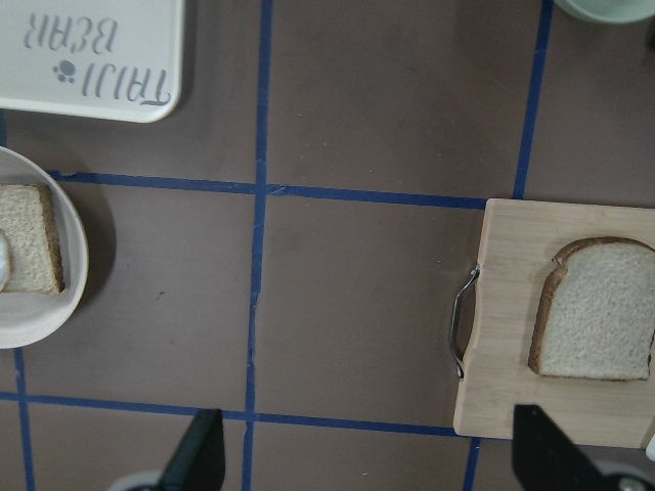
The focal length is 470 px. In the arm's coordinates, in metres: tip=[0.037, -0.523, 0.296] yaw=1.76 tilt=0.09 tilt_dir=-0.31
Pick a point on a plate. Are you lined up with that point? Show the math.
Plate: pixel (31, 316)
Going straight down, the gripper lands at: (356, 253)
Error right in the image ≈ -0.325 m
Error up in the image ≈ -0.061 m
Image right, in the arm's axes = (cos(yaw), sin(yaw)) = (cos(1.76), sin(1.76)) = (-0.188, 0.982)
Image up, in the arm's axes = (-sin(yaw), cos(yaw)) = (-0.982, -0.188)
Move = error right × image right + error up × image up = -0.325 × (-0.188, 0.982) + (-0.061) × (-0.982, -0.188) = (0.121, -0.308) m
New position = tip + move = (0.037, -0.523) + (0.121, -0.308) = (0.158, -0.831) m
Distance to move = √(0.121² + (-0.308)²) = 0.331 m
Lined up (within 0.02 m)? 0.331 ≥ 0.02, so no
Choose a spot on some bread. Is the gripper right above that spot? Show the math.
Bread: pixel (595, 326)
Going straight down, the gripper lands at: (356, 253)
Error right in the image ≈ 0.219 m
Error up in the image ≈ -0.066 m
Image right, in the arm's axes = (cos(yaw), sin(yaw)) = (cos(1.76), sin(1.76)) = (-0.188, 0.982)
Image up, in the arm's axes = (-sin(yaw), cos(yaw)) = (-0.982, -0.188)
Move = error right × image right + error up × image up = 0.219 × (-0.188, 0.982) + (-0.066) × (-0.982, -0.188) = (0.024, 0.227) m
New position = tip + move = (0.037, -0.523) + (0.024, 0.227) = (0.061, -0.296) m
Distance to move = √(0.024² + 0.227²) = 0.228 m
Lined up (within 0.02 m)? 0.228 ≥ 0.02, so no
